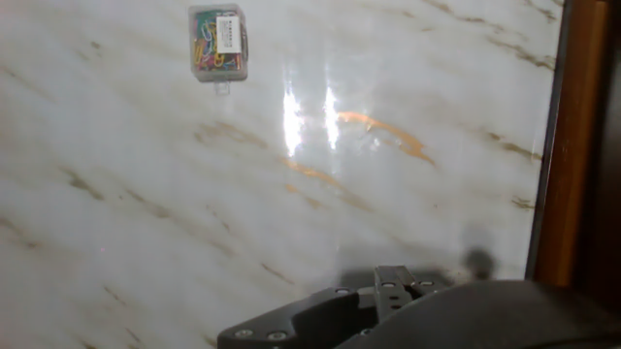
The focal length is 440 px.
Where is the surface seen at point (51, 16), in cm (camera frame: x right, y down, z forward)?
(-27.6, -16.6, 45.8)

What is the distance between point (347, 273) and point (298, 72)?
210 mm

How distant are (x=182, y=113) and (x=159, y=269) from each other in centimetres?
16.1

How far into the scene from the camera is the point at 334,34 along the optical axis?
0.444 meters

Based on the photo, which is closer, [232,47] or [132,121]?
[232,47]

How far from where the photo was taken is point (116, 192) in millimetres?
452

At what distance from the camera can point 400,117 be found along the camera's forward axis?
0.440 meters

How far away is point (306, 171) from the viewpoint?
443 mm

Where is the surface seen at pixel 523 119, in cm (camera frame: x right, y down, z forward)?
(20.4, -5.6, 43.4)

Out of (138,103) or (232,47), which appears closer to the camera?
(232,47)

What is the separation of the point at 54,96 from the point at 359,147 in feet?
1.048

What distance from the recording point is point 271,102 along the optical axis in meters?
0.446

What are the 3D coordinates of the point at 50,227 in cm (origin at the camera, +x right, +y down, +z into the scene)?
(-27.3, 5.2, 45.3)

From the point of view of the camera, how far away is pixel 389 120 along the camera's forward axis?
1.445 ft

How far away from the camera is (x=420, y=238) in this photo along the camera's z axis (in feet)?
1.434

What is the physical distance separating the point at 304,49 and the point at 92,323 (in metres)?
0.351

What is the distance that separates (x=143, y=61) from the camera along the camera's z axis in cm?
45.3

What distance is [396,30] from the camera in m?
0.441

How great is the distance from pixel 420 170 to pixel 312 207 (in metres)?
0.114

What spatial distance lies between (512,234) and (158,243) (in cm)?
35.4
